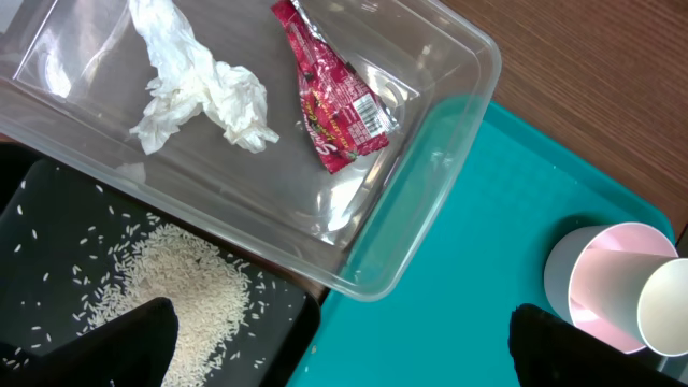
Input: Along the approach direction, how far must the gripper still advance to reach the red snack wrapper seen at (349, 122)? Tell me briefly.
Output: 21 cm along the approach axis.
Input: Check the wrist cam and decide if the hand goes up or down to aim at the white tissue seen at (199, 85). Tell me briefly.
Output: It has to go up to point at the white tissue seen at (199, 85).
Input: Based on this wrist cam shot, is the white tissue seen at (199, 85) left of where the TCP is now? Write 1 for yes and 0 for no.
Output: 1
Input: how far till the fingertips are even with the white tissue seen at (199, 85)
Tell me briefly.
Output: Close to 18 cm.
